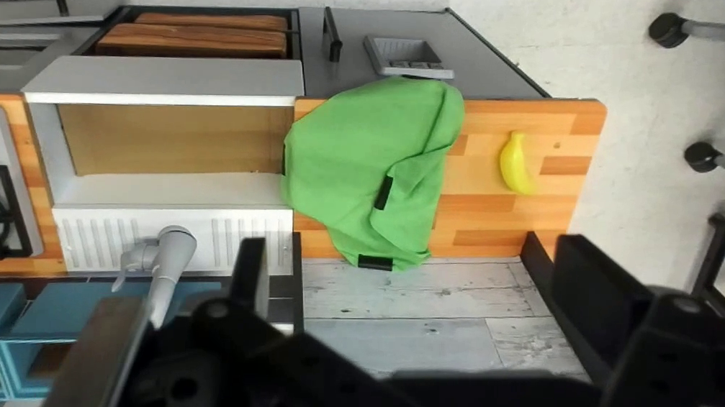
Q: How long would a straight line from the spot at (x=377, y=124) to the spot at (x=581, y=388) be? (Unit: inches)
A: 22.9 inches
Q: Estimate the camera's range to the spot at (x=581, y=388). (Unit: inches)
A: 3.8 inches
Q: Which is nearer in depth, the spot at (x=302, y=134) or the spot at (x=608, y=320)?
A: The spot at (x=608, y=320)
